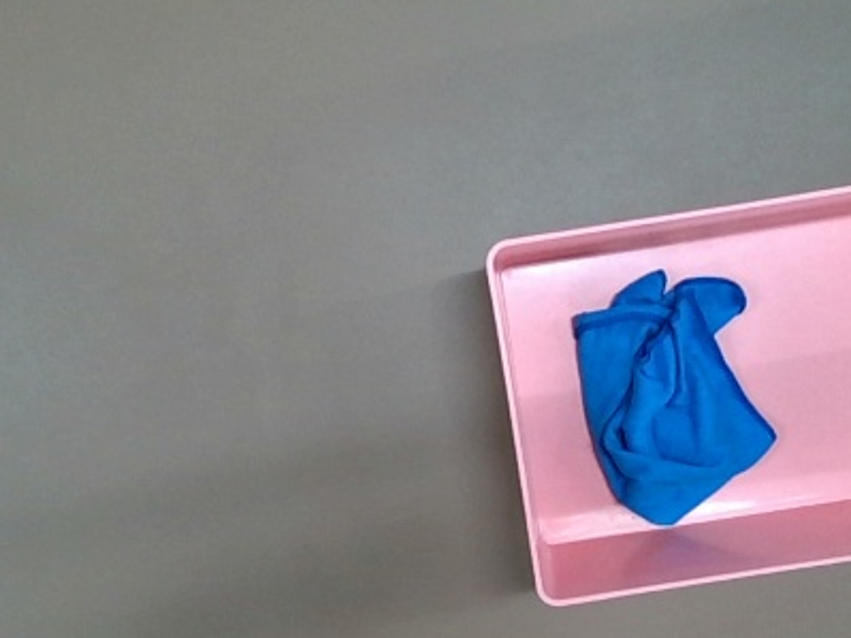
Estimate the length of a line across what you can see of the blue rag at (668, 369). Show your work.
True size ~ 17.4 cm
Edge pixels: (647, 275), (698, 504)
Apparent size = sqrt((698 - 647)**2 + (504 - 275)**2) = 235 px
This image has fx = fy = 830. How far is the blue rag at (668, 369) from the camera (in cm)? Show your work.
Depth = focal length * true size / apparent size = 830 * 17.4 / 235 = 61.5 cm
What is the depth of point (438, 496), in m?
0.642
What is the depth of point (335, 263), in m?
0.616
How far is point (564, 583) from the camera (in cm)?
57.3
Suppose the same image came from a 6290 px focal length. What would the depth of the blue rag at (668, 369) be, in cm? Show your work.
Depth = focal length * true size / apparent size = 6290 * 17.4 / 235 = 465.7 cm
